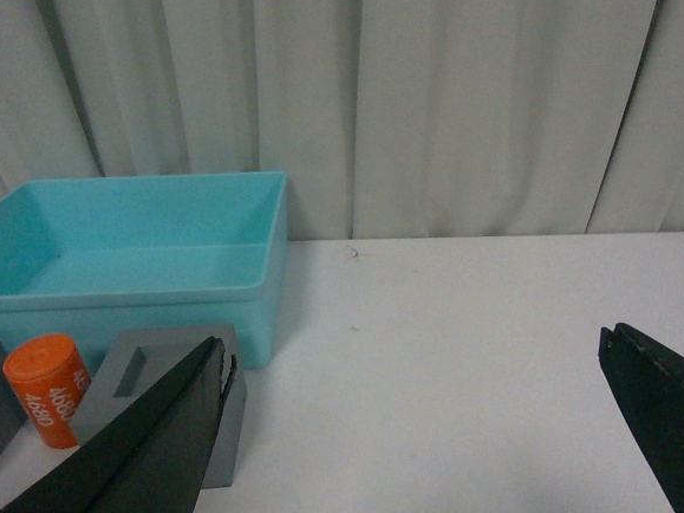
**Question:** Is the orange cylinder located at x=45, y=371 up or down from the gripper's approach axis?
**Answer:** Down.

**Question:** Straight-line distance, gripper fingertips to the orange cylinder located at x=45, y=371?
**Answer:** 33.4 cm.

